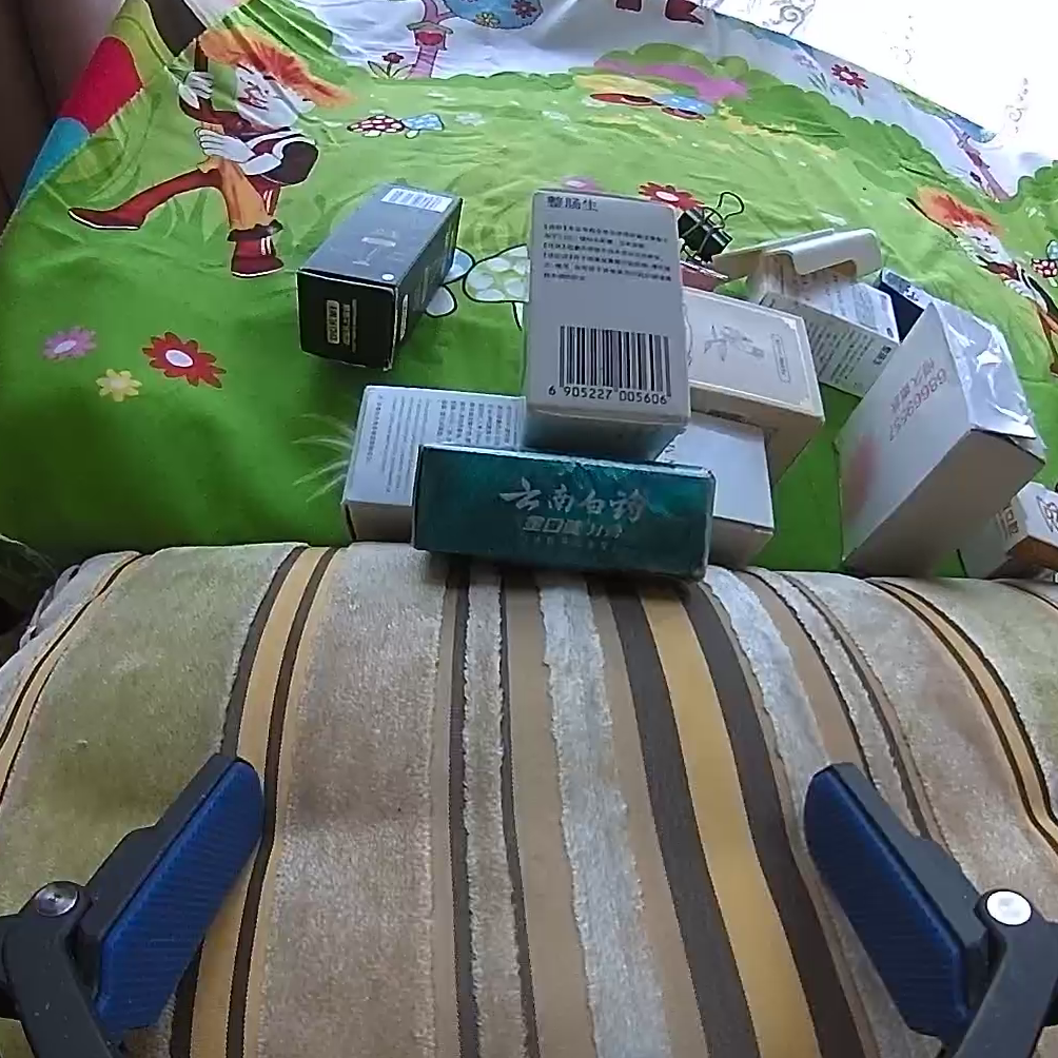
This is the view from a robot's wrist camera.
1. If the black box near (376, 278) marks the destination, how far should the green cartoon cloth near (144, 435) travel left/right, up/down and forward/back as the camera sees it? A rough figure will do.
right 86mm, up 52mm, forward 3mm
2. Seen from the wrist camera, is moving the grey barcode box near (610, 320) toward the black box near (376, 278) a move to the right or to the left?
left
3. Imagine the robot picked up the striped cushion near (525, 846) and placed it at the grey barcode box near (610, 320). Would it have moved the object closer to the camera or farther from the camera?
farther
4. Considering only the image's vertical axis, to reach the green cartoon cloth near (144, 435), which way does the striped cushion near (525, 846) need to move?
up
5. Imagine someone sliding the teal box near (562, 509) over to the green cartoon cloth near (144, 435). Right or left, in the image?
left
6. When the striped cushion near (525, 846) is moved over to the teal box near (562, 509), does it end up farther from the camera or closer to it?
farther
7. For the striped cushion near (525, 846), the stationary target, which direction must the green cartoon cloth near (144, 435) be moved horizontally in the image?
right
